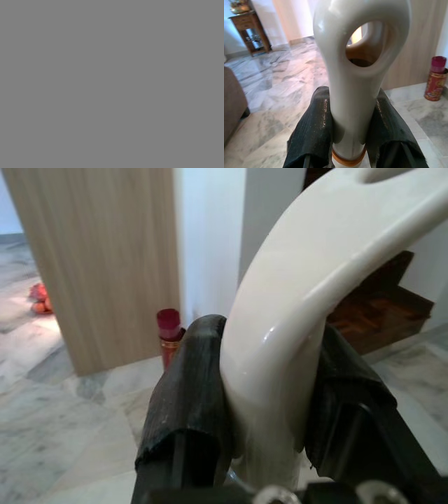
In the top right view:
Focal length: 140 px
If you measured straight from the surface at (x=347, y=120) to the surface at (x=370, y=119) with a ruler, what would you get?

0.014 m

Please report the distance between the lens and the surface at (x=419, y=127).

0.907 m

For this image, determine the depth of the surface at (x=264, y=151).

0.936 m

In three-dimensional space, how far apart are the surface at (x=264, y=151) and the surface at (x=419, y=127)?

1.020 m

i need the depth for the surface at (x=347, y=120)

0.063 m

How far off is the surface at (x=349, y=122) from whoever took this picture?

0.064 m

Assess if the surface at (x=432, y=46) is at a larger distance from the camera than the surface at (x=370, y=119). Write 1 for yes and 0 for no.

1

